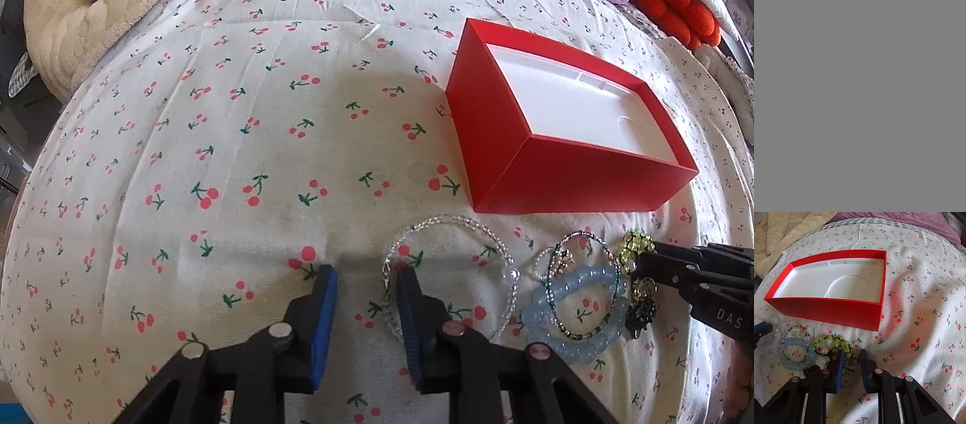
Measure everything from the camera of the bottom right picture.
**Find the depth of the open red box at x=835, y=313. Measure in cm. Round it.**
10 centimeters

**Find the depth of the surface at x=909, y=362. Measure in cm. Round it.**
8 centimeters

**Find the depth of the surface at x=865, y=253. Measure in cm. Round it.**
12 centimeters

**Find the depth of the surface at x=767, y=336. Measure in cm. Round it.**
14 centimeters

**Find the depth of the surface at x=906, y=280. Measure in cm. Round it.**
15 centimeters

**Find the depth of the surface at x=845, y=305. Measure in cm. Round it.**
8 centimeters

